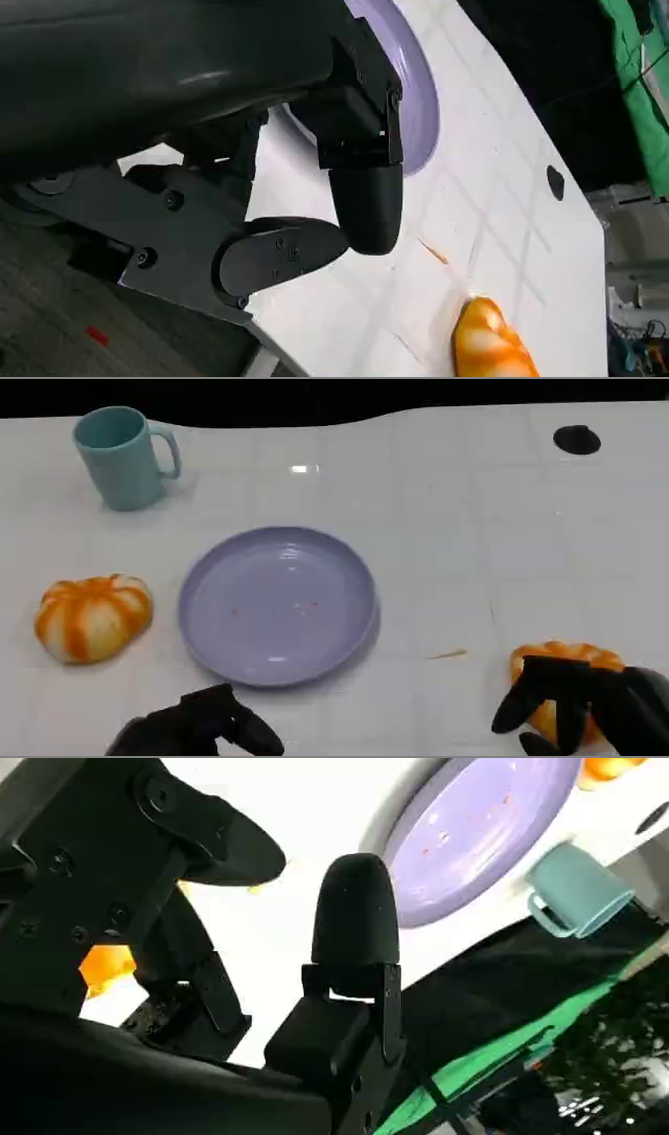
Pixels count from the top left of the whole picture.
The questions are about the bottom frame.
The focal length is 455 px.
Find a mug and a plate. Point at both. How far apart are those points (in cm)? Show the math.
Mug: at (577, 889), depth ~ 52.3 cm
Plate: at (490, 814), depth ~ 37.3 cm
Gap in the image plane ~ 15.3 cm
Depth gap = 52.3 - 37.3 = 15.0 cm
Straight-line distance = sqrt(gap in the image plane**2 + depth gap**2) = sqrt(15.3**2 + 15.0**2) = 21.4 cm
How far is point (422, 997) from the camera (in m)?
1.00
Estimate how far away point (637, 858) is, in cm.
173.1
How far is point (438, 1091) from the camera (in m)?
0.94
